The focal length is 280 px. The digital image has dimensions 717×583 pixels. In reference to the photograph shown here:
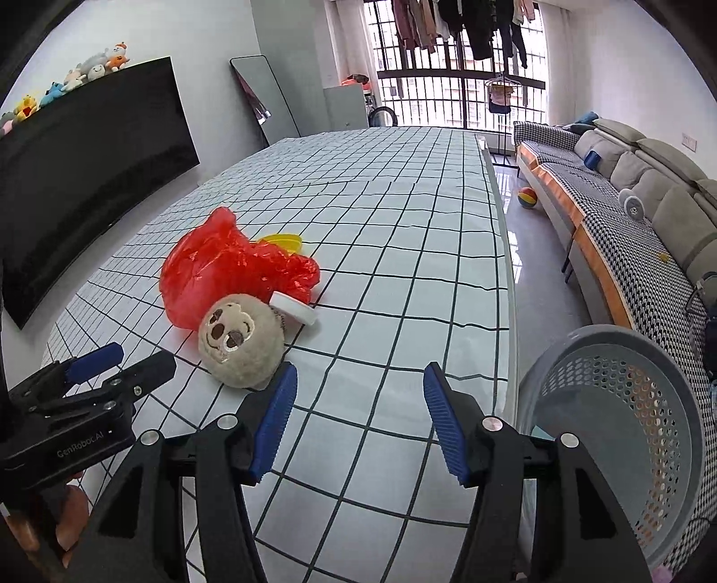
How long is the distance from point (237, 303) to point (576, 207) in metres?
1.406

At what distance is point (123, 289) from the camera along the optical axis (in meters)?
0.341

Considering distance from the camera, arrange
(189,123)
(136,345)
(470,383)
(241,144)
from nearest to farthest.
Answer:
(470,383), (136,345), (189,123), (241,144)

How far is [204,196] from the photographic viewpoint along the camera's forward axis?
59.7 cm

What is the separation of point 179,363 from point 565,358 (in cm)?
36.2

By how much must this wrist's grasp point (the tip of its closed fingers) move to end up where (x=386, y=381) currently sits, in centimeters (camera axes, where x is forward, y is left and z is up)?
(4.9, -1.7, -1.4)

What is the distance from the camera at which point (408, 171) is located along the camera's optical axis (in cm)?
46.6

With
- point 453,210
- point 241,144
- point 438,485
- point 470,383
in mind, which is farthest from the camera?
point 241,144

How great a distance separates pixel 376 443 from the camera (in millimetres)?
149

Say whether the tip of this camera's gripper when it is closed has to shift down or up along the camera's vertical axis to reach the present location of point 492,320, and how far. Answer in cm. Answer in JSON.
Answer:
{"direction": "up", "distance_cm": 2.5}

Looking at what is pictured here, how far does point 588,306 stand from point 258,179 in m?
1.298

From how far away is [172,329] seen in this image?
24.7 cm

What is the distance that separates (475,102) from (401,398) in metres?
4.053

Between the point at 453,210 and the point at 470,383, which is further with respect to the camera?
the point at 453,210

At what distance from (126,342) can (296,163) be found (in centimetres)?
56.6

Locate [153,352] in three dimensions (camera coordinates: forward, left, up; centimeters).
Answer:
(22.6, 21.7, -4.9)

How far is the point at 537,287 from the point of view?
47.78 inches

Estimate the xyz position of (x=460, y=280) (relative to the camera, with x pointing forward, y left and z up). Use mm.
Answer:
(236, -90, 23)

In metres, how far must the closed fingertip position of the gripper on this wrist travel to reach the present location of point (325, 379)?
0.064

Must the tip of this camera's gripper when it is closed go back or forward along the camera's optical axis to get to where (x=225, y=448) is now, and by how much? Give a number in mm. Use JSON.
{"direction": "back", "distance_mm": 66}

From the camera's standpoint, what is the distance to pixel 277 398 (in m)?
0.092

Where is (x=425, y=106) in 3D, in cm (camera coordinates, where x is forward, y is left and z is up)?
(297.1, -88.6, 272.9)

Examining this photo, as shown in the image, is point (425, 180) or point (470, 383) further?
point (425, 180)

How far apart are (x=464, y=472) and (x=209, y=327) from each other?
0.601ft

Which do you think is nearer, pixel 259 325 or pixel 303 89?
pixel 259 325

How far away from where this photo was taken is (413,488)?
4.90 inches

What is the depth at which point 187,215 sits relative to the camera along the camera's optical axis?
1.683 feet
